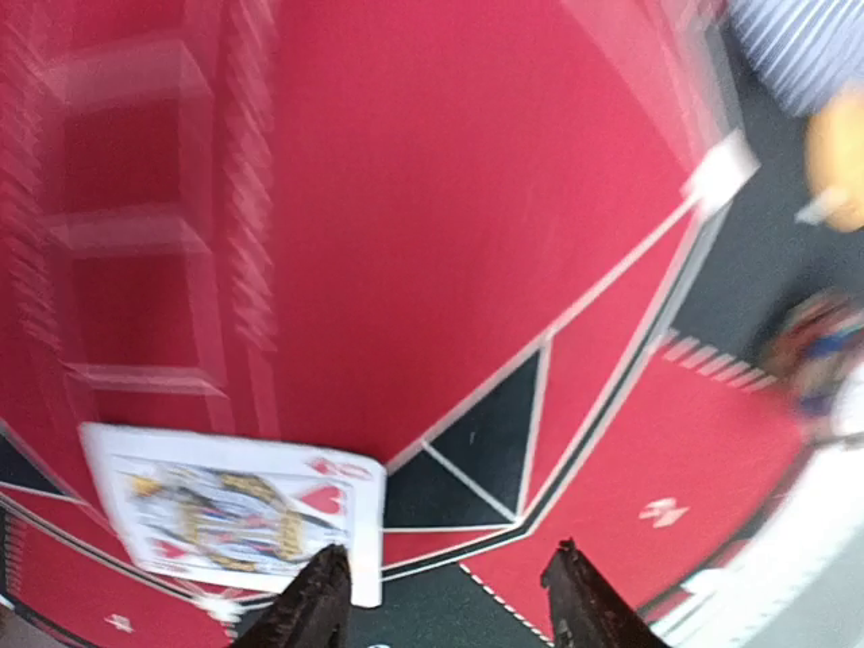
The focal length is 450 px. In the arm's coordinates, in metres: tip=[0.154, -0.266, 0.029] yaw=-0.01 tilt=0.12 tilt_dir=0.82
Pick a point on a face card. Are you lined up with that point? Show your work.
Face card: pixel (208, 509)
Going straight down, the gripper lands at: (441, 492)
Gap right in the picture ≈ -0.069 m
Gap up in the picture ≈ -0.005 m
Picture right, in the arm's axes = (cos(yaw), sin(yaw)) = (cos(-0.01), sin(-0.01)) = (1.000, -0.010)
Picture up, in the arm's axes = (-sin(yaw), cos(yaw)) = (0.010, 1.000)
Move = gap right · picture right + gap up · picture up = -0.069 · (1.000, -0.010) + (-0.005) · (0.010, 1.000) = (-0.069, -0.004) m
New position = tip + move = (0.154, -0.266) + (-0.069, -0.004) = (0.085, -0.270) m
Length of the move = √((-0.069)² + (-0.004)²) = 0.069 m
Lined up (within 0.02 m)? 0.069 ≥ 0.02, so no
